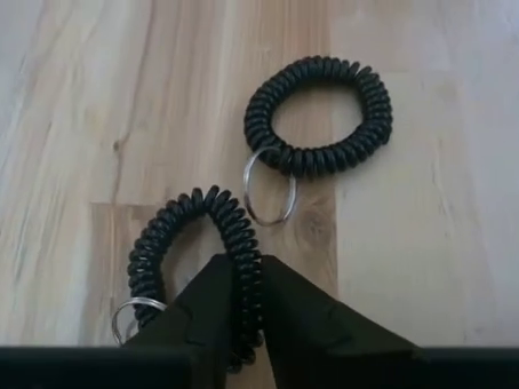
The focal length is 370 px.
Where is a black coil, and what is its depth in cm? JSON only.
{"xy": [316, 70], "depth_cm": 13.4}
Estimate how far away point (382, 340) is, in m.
0.060
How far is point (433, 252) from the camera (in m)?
0.113
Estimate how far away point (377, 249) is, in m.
0.115
